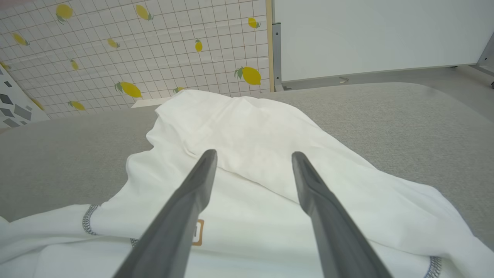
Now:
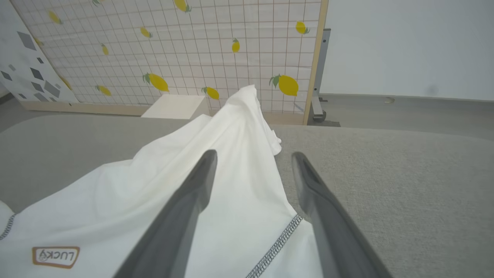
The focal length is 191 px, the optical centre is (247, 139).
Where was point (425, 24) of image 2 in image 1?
[357, 9]
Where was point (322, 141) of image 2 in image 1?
[270, 98]
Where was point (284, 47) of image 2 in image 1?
[242, 42]
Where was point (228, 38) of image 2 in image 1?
[191, 39]
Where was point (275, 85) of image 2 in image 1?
[240, 76]
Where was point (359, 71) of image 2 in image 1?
[311, 57]
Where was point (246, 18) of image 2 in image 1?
[203, 20]
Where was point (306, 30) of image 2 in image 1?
[257, 24]
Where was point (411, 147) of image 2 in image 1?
[336, 91]
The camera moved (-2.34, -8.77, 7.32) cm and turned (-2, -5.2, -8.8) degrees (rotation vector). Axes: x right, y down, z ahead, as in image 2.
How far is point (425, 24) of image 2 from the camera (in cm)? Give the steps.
In image 1: (357, 9)
Lens distortion: too large to triangulate
Depth by eye ≈ 68.3 cm
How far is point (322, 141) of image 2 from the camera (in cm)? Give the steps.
In image 1: (270, 98)
Lens distortion: small
Without the rotation = (270, 98) rotated by (2, 5.2, 8.8) degrees = (295, 96)
Shift in y = 96 - 141 = -45 px
Pixels from centre = 96 - 139 = -43 px
Depth = (focal length * move down - pixels from centre * move ahead) / shift = (191 * (-8.77) - (-43) * 7.32) / (-45) = (-1675.07 - (-314.76)) / (-45) = -1360.31 / (-45) = 30.2 cm
